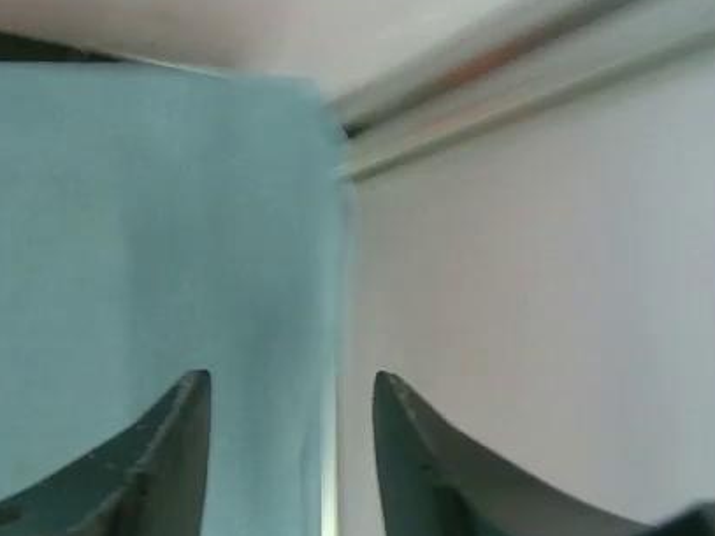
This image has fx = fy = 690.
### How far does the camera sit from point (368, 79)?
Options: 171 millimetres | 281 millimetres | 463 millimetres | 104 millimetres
281 millimetres

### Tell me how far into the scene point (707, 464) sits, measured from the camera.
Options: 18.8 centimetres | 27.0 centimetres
18.8 centimetres

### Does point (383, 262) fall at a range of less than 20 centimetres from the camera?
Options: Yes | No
No

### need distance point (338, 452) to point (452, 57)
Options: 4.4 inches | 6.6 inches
6.6 inches

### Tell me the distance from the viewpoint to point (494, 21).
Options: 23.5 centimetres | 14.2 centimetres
23.5 centimetres

